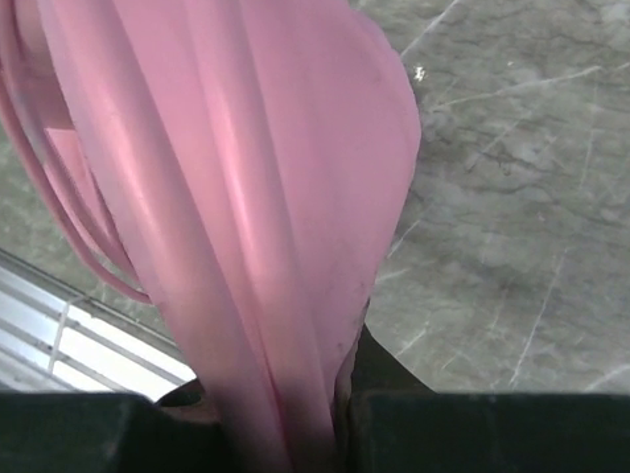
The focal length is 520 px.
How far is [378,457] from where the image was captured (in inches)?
1.22

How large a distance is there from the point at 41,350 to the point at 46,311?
0.033m

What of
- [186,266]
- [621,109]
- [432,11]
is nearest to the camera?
[186,266]

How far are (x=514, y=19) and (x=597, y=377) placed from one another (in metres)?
0.212

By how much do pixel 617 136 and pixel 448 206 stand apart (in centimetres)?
10.0

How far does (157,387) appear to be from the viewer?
38.4 centimetres

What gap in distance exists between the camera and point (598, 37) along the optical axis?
0.276m

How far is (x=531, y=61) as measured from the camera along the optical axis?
28.7 centimetres

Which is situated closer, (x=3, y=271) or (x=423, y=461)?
(x=423, y=461)

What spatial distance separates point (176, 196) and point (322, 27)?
5.0 cm

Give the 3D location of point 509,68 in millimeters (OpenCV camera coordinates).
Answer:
(111, -96, 291)

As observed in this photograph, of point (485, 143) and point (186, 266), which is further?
point (485, 143)

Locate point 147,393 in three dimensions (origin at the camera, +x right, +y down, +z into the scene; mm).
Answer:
(-124, 116, 387)

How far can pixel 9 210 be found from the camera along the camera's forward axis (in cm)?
40.5

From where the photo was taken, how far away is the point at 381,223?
0.309ft

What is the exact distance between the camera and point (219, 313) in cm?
6.2

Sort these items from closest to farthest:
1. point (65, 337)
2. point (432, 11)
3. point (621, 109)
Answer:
point (621, 109) < point (432, 11) < point (65, 337)

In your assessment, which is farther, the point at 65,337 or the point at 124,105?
the point at 65,337

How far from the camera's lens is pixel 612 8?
0.273 metres

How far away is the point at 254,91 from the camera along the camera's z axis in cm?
7.1

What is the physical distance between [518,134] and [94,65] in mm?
275

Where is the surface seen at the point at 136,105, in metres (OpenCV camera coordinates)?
(-0.021, -0.016, 0.063)
